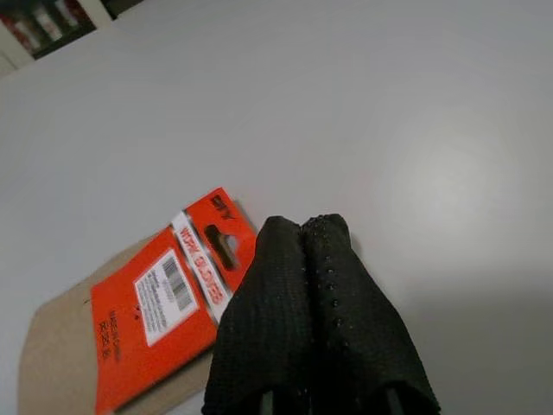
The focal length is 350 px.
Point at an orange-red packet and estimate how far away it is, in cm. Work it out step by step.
Location: (158, 309)
Endpoints: (98, 363), (252, 229)
Size in the image = √((252 - 98)² + (363 - 229)²) = 204 px
Real size ≈ 6.5 cm
Depth = focal length × real size / size in the image = 350 × 6.5 / 204 = 11.2 cm
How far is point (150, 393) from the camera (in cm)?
10.0
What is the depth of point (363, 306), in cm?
6.2
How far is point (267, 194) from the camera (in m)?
0.14
